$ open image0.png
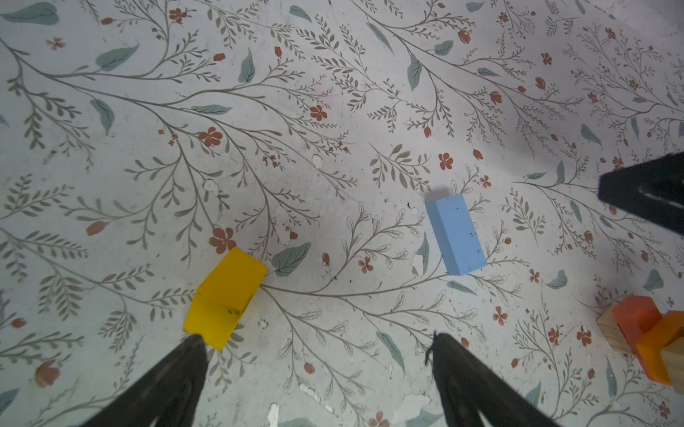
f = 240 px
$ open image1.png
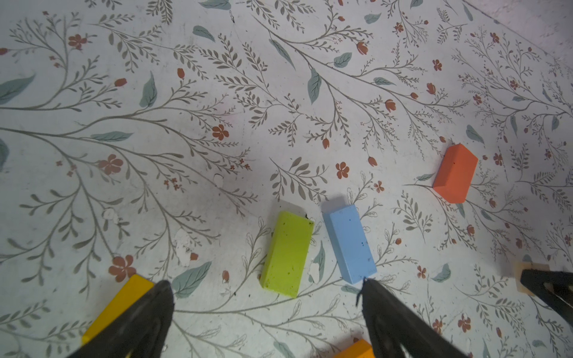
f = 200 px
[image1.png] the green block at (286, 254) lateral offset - 0.015 m right
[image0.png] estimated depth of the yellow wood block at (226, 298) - 0.142 m
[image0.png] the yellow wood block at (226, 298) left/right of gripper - left
